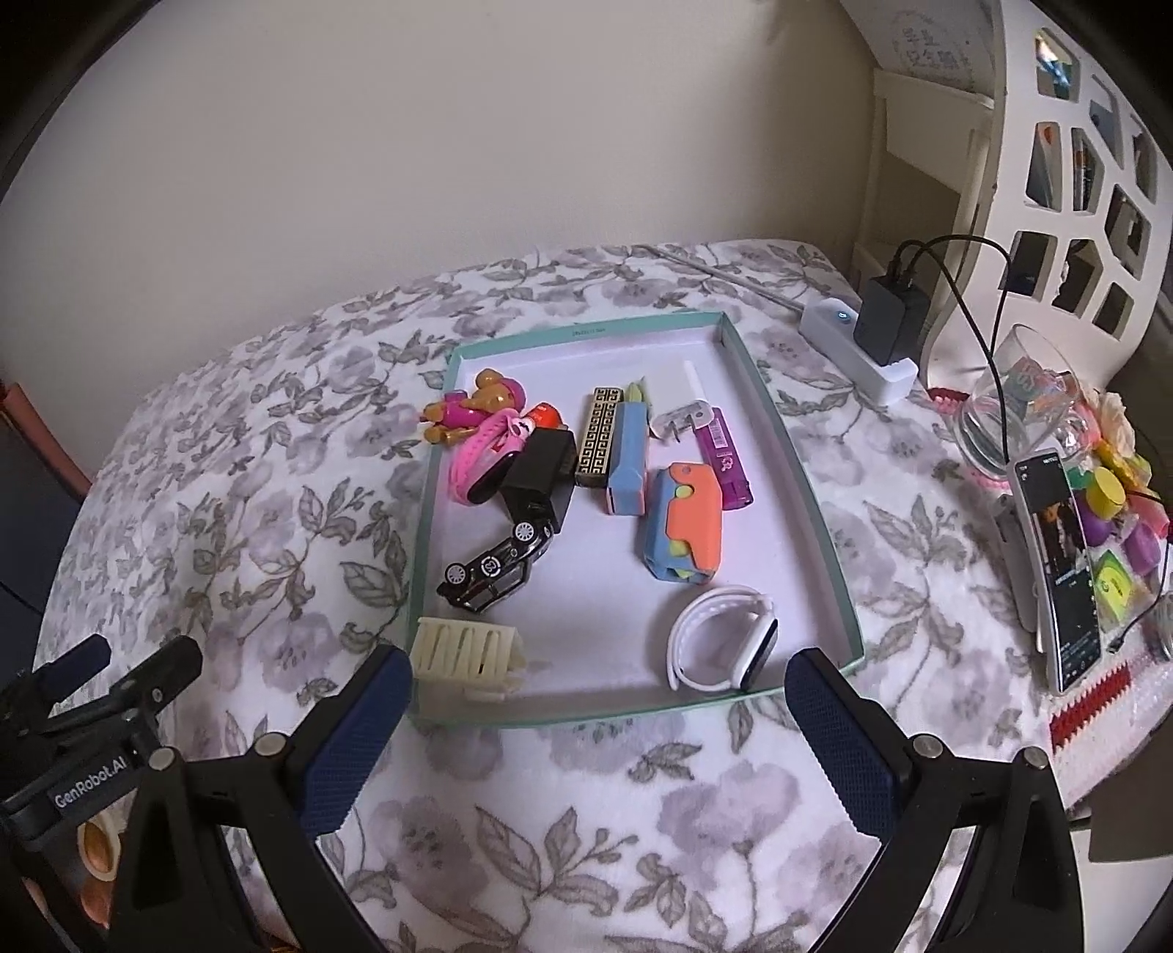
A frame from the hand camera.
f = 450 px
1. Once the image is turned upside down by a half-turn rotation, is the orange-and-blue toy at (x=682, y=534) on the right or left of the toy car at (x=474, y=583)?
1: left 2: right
1
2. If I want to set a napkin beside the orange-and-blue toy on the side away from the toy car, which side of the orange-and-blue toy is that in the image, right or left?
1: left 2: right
2
